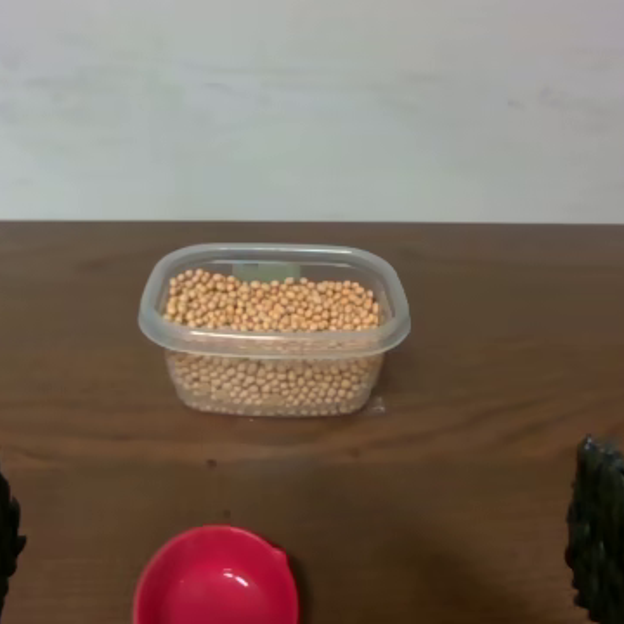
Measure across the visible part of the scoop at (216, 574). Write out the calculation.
Physical size ≈ 5.9 cm
Endpoints: (143, 574), (290, 574)
Size in the image = 290 − 143 = 147 px
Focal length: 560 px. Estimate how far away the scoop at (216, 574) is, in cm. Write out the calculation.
Distance from the camera = focal length × physical size / size in the image = 560 × 5.9 / 147 = 22.5 cm
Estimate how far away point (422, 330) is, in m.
0.443
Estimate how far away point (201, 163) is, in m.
0.580
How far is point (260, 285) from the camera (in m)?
0.385
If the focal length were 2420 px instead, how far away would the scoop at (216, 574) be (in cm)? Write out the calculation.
Distance from the camera = focal length × physical size / size in the image = 2420 × 5.9 / 147 = 97.1 cm
